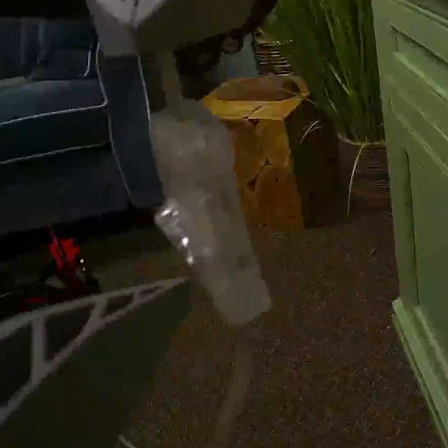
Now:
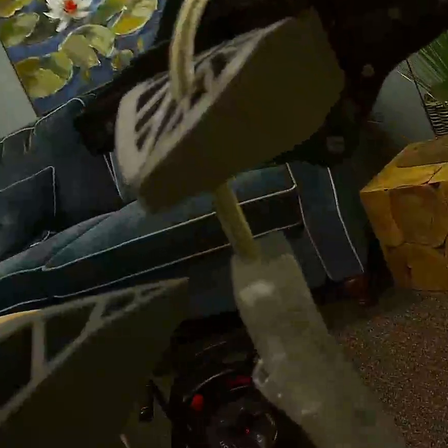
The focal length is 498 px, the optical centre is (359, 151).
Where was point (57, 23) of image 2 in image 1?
out of view
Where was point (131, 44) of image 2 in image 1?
out of view
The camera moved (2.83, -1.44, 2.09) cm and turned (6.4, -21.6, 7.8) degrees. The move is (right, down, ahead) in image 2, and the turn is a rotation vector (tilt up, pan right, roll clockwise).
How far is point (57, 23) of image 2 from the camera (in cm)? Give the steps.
Same point in image 1: out of view, so can't triangulate
Estimated depth ≈ 232.3 cm
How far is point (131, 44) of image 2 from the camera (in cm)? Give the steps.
Same point in image 1: out of view, so can't triangulate
Estimated depth ≈ 232.9 cm
